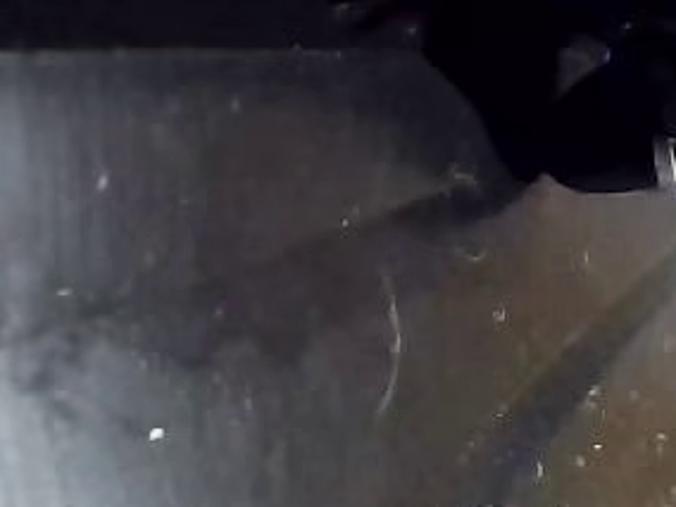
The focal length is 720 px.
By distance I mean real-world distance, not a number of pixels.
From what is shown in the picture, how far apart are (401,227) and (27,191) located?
0.132 feet

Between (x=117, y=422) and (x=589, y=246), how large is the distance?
3.07 inches

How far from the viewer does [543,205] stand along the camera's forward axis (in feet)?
0.345

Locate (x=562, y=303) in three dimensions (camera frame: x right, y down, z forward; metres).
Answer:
(0.034, 0.008, 0.108)

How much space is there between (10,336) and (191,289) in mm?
33

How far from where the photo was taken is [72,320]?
73mm

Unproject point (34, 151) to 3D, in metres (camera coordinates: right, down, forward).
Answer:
(-0.029, -0.010, 0.069)

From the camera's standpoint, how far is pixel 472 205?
95mm

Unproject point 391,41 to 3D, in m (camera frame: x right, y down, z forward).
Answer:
(0.006, -0.024, 0.080)

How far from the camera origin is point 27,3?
66 millimetres

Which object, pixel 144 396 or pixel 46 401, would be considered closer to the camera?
pixel 144 396

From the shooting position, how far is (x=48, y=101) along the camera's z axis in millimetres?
69

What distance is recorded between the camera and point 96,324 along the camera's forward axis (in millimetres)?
68

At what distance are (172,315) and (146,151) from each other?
0.051 ft

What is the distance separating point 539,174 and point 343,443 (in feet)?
0.151

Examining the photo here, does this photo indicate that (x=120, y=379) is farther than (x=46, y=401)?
No

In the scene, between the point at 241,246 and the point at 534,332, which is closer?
the point at 241,246

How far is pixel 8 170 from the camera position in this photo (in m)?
0.070

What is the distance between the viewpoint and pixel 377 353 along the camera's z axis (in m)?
0.082

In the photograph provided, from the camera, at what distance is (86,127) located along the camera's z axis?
2.67 inches

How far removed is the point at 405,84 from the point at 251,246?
2.9cm
